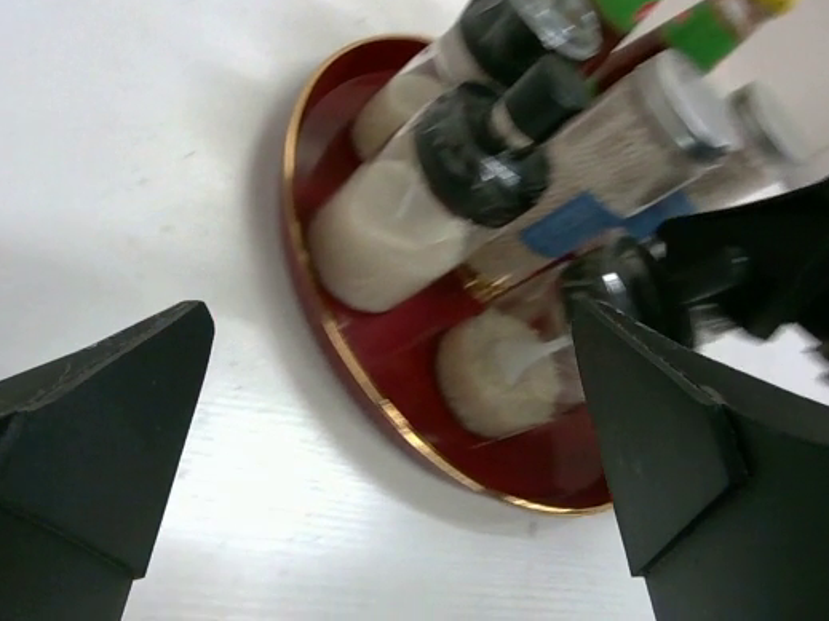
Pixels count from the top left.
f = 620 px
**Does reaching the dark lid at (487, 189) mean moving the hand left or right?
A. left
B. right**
B

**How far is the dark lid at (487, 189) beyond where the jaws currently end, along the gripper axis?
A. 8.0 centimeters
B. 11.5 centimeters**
A

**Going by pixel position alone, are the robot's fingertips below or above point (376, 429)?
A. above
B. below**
A

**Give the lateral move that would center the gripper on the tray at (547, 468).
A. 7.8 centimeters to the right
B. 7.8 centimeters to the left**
A

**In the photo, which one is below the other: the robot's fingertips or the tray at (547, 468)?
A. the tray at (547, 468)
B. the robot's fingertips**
A

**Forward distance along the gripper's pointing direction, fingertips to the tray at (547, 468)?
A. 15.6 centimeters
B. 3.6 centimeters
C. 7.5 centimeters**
B

